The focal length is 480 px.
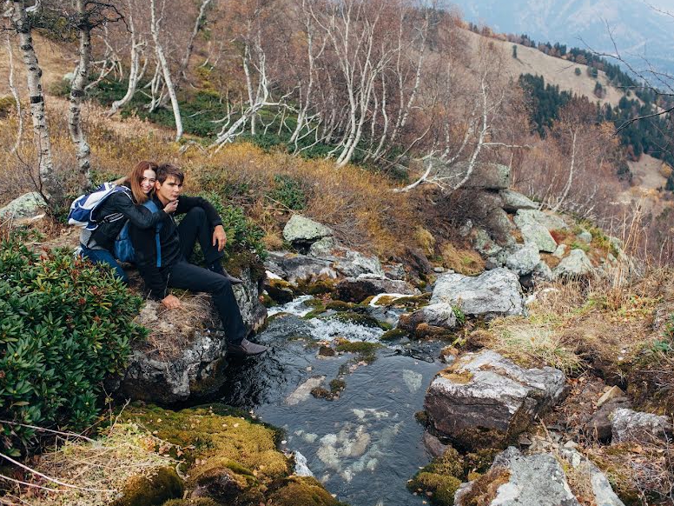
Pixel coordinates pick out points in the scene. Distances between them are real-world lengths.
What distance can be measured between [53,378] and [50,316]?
551 mm

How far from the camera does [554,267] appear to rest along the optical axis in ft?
65.7

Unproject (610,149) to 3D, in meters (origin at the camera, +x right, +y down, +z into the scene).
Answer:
(19.27, -7.32, 32.89)

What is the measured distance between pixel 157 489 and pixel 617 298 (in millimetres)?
6598

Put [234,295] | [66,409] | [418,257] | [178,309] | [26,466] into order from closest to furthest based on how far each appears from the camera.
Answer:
[26,466], [66,409], [178,309], [234,295], [418,257]

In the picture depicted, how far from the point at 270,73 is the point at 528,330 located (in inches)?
821

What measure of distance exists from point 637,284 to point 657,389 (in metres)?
3.10

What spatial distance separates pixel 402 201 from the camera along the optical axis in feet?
59.5

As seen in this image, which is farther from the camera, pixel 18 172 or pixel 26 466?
pixel 18 172

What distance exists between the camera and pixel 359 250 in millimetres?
13548

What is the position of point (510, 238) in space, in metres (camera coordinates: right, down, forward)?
(7.65, -0.63, 20.76)

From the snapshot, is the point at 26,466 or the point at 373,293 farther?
the point at 373,293

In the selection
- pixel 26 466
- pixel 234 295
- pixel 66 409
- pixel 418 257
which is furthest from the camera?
pixel 418 257

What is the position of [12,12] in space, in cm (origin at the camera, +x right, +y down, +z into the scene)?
(-641, -476, 968)

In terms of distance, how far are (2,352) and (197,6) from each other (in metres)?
33.2

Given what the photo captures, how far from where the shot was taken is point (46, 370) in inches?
149

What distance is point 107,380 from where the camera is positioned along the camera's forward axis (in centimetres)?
476

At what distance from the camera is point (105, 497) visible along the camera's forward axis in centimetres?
342

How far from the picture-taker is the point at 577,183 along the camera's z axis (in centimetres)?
3129

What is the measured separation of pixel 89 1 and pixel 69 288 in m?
5.17

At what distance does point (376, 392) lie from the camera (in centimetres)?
581

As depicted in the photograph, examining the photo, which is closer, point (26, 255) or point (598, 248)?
point (26, 255)

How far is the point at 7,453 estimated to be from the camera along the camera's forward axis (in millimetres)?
3410
